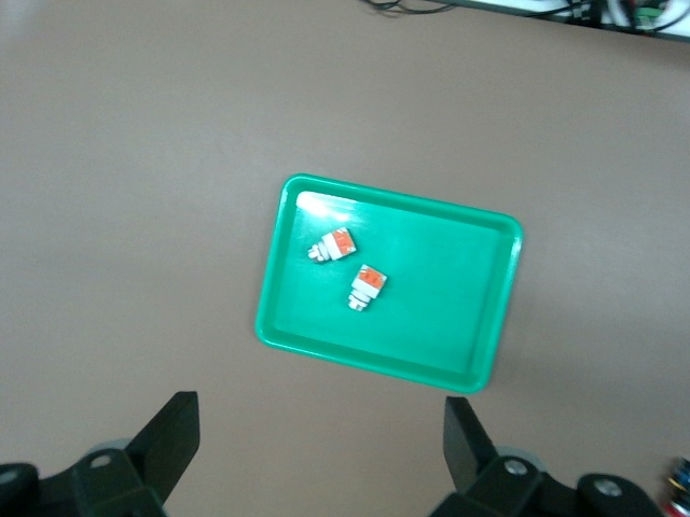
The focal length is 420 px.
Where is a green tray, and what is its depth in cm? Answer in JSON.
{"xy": [429, 331], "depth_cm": 60.6}
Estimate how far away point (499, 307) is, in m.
0.574
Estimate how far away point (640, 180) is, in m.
0.565
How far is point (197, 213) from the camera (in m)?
0.630
